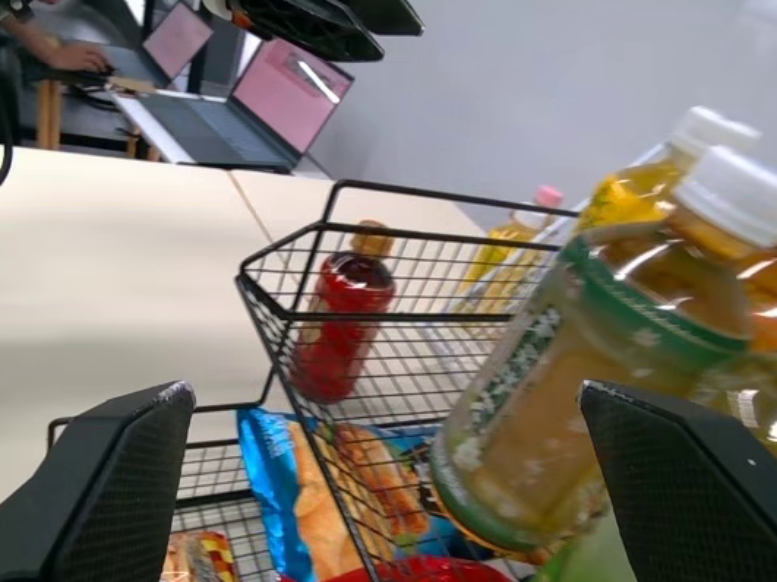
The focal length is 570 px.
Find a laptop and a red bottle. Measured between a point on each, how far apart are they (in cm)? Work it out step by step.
Laptop: pixel (290, 91), depth ≈ 121.3 cm
Red bottle: pixel (354, 278), depth ≈ 41.0 cm
Difference across the image ≈ 51.8 cm
Depth difference = 121.3 - 41.0 = 80.3 cm
Straight-line distance = √(difference across the image² + depth difference²) = √(51.8² + 80.3²) = 95.6 cm
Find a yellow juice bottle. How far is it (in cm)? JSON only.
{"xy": [631, 196], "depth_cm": 24.1}
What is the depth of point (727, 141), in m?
0.218
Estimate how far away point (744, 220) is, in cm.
14.4
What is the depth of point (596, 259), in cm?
16.3
